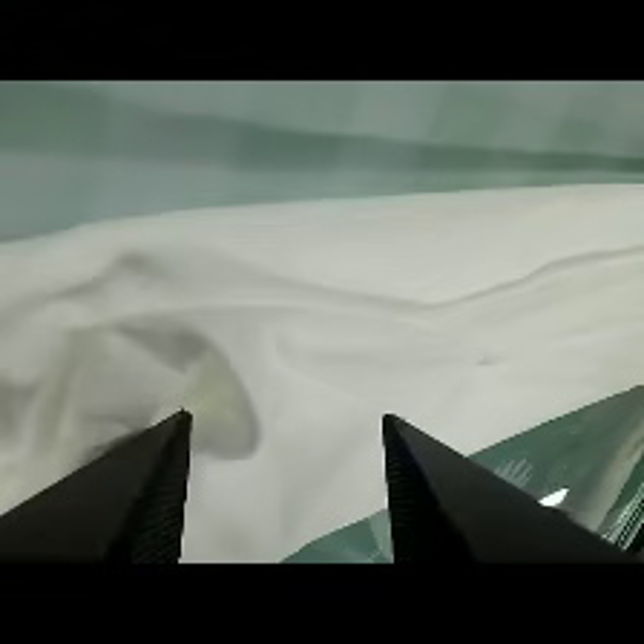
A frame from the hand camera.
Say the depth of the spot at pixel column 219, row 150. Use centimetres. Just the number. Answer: 19.0
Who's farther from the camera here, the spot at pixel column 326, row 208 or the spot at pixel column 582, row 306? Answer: spot at pixel column 582, row 306
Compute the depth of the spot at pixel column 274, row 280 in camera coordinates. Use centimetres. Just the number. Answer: 23.0
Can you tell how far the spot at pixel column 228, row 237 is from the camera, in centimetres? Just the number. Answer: 20.8
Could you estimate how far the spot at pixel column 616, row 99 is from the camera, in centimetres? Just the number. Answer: 30.6
